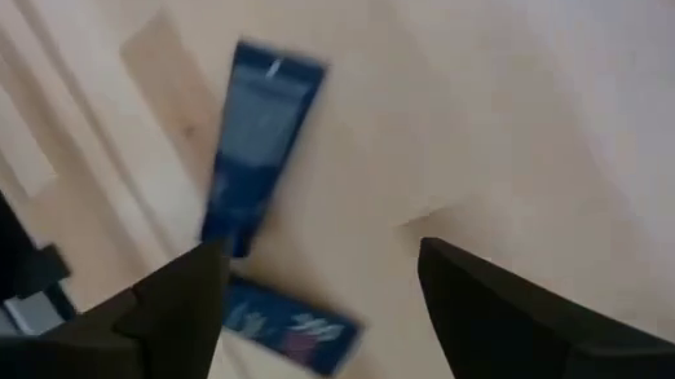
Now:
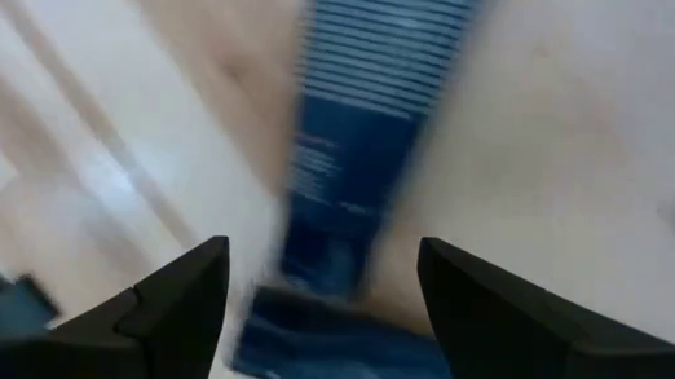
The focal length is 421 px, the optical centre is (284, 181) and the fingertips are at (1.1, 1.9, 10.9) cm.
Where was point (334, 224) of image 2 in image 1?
[231, 219]
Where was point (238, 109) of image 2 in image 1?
[188, 153]
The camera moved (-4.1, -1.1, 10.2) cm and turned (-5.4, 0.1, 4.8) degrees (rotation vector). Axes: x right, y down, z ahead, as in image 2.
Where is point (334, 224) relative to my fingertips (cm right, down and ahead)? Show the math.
Same point in image 1: (231, 219)
Lens distortion: small
Without the rotation = (231, 219) rotated by (5.4, -0.1, -4.8) degrees = (232, 184)
Disparity in x = 232 - 334 = -102 px
Pixels from centre = 232 - 284 = -52 px
Depth = (focal length * move right - pixels from centre * move ahead) / disparity = (421 * (-4.1) - (-52) * 10.2) / (-102) = (-1726.1 - (-530.4)) / (-102) = -1195.7 / (-102) = 11.7 cm
Right of the camera = (x - centre x) * depth / focal length = (334 - 284) * 11.7 / 421 = 1.4 cm
Down from the camera = (y - centre y) * depth / focal length = (224 - 181) * 11.7 / 421 = 1.2 cm
From the fingertips = (right, down, depth) - fingertips = (1.4, 1.2, 11.7) - (1.1, 1.9, 10.9) = (0.3, -0.7, 0.8) cm
Between the fingers? maybe
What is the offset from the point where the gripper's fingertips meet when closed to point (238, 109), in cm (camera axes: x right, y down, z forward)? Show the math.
Same point in image 1: (188, 153)
Lens distortion: small
Without the rotation = (188, 153) rotated by (5.4, -0.1, -4.8) degrees = (183, 121)
Disparity in x = 183 - 238 = -55 px
Pixels from centre = 183 - 284 = -101 px
Depth = (focal length * move right - pixels from centre * move ahead) / disparity = (421 * (-4.1) - (-101) * 10.2) / (-55) = (-1726.1 - (-1030.2)) / (-55) = -695.9 / (-55) = 12.7 cm
Right of the camera = (x - centre x) * depth / focal length = (238 - 284) * 12.7 / 421 = -1.4 cm
Down from the camera = (y - centre y) * depth / focal length = (109 - 181) * 12.7 / 421 = -2.2 cm
From the fingertips = (right, down, depth) - fingertips = (-1.4, -2.2, 12.7) - (1.1, 1.9, 10.9) = (-2.5, -4.1, 1.8) cm
Between the fingers? no
